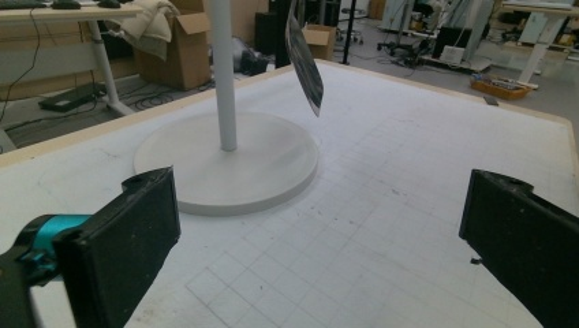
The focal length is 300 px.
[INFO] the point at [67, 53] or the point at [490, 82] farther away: the point at [490, 82]
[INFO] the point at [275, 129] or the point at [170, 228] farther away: the point at [275, 129]
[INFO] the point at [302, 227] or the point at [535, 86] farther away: the point at [535, 86]
